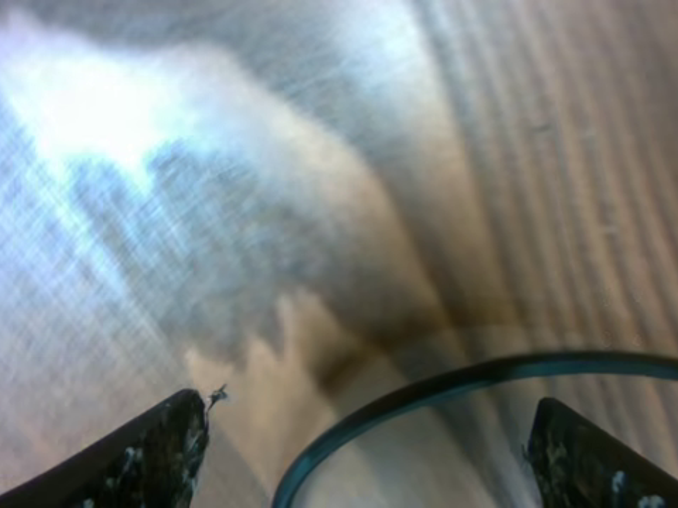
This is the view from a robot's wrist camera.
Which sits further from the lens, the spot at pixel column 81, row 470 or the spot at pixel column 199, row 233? spot at pixel column 199, row 233
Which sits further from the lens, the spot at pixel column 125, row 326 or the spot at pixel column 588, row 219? spot at pixel column 125, row 326
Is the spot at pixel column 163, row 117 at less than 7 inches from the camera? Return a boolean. true
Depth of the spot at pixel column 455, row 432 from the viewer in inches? 4.9
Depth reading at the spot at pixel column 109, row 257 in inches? 5.0
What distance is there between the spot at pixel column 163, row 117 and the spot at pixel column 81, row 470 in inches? 3.3
